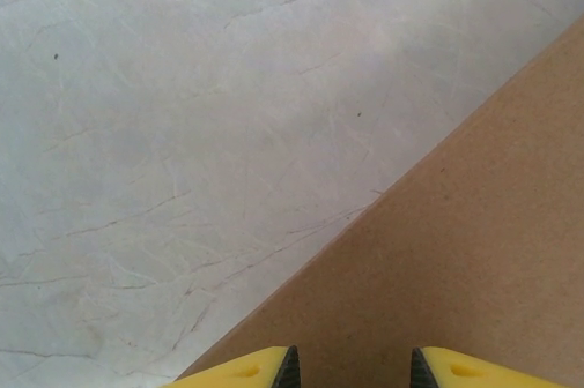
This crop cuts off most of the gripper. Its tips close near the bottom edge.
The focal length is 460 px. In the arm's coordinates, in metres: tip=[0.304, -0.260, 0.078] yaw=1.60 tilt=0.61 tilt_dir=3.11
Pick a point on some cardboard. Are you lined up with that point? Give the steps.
Cardboard: at (566, 211)
Going straight down, the gripper lands at: (351, 358)
Gap right in the image ≈ 0.052 m
Gap up in the image ≈ 0.033 m
Image right, in the arm's axes = (cos(yaw), sin(yaw)) = (cos(1.60), sin(1.60)) = (-0.029, 1.000)
Image up, in the arm's axes = (-sin(yaw), cos(yaw)) = (-1.000, -0.029)
Move = gap right × image right + gap up × image up = 0.052 × (-0.029, 1.000) + 0.033 × (-1.000, -0.029) = (-0.035, 0.051) m
Target = tip + move = (0.304, -0.260) + (-0.035, 0.051) = (0.269, -0.209) m
Distance to move = √((-0.035)² + 0.051²) = 0.062 m
Lined up (within 0.02 m)? 0.062 ≥ 0.02, so no
